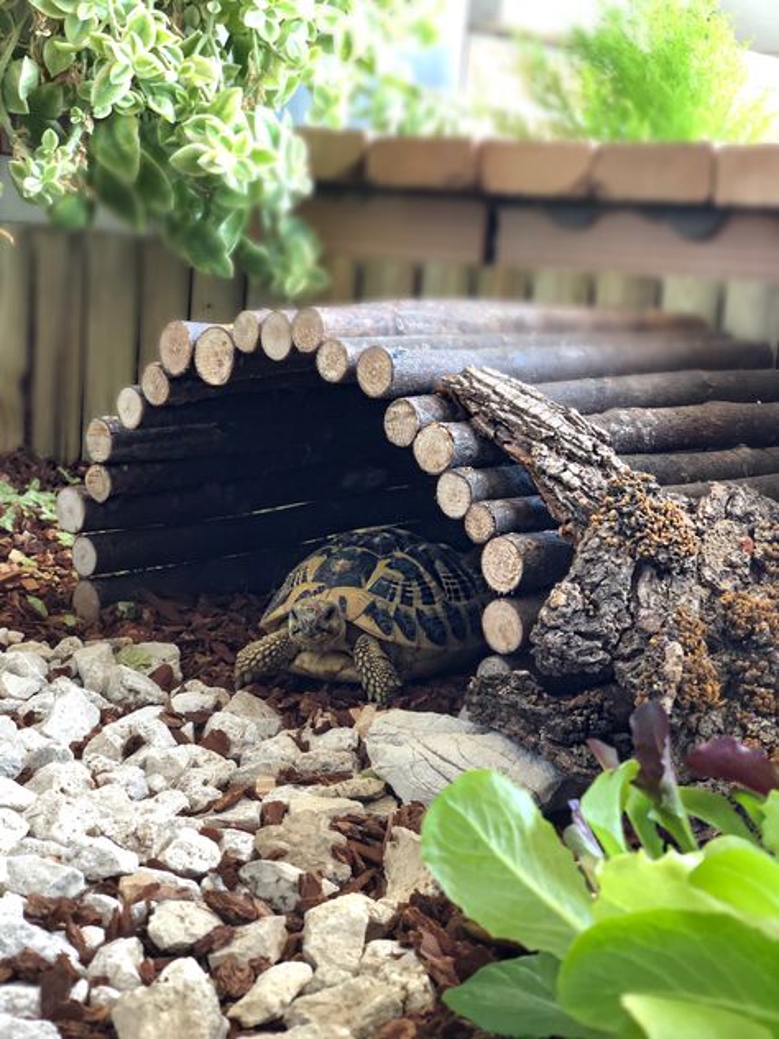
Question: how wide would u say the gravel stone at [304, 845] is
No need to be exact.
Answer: Somewhere near 5 centimetres.

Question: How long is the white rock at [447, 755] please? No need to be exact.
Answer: I'd put the white rock at [447, 755] at 11 centimetres.

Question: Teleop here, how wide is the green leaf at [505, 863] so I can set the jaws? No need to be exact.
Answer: Roughly 5 centimetres.

